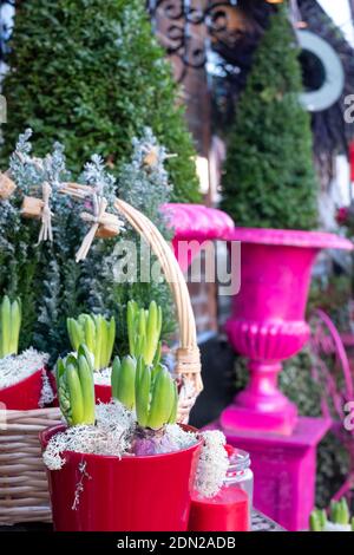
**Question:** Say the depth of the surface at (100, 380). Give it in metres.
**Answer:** 1.40 m

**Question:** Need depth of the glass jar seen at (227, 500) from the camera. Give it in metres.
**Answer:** 1.29 m

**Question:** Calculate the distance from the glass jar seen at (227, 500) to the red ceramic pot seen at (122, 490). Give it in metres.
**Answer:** 0.16 m

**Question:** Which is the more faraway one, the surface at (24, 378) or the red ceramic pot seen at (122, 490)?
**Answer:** the surface at (24, 378)

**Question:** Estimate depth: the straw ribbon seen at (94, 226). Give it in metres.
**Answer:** 1.47 m

